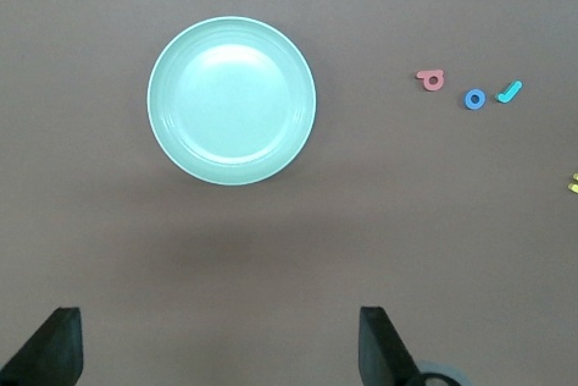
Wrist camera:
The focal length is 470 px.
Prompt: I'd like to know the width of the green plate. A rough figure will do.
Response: 195 mm

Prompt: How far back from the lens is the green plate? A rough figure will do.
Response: 572 mm

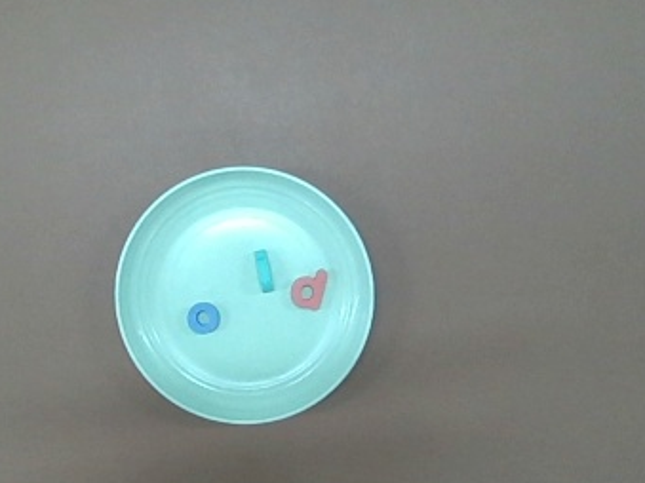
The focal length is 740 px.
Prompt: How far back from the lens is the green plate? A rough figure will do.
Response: 585 mm

